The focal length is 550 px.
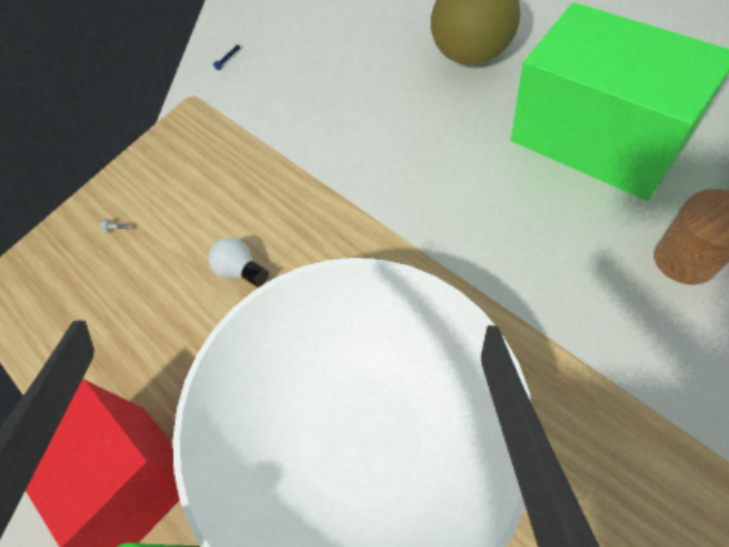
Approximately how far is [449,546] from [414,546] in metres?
0.018

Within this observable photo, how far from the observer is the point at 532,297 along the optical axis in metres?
0.306

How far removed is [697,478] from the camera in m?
0.259

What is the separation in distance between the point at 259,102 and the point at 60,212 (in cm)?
16.4

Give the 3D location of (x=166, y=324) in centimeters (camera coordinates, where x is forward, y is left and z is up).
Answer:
(32.7, 12.0, -3.1)

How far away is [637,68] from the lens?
11.21 inches

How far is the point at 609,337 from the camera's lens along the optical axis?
292mm

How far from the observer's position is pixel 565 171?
339 millimetres

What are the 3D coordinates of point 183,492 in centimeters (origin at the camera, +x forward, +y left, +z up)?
(23.0, 7.7, -9.3)

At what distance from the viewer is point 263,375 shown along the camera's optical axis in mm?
285

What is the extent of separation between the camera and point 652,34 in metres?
0.293

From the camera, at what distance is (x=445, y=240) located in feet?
1.078

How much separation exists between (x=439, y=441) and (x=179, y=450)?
0.123m
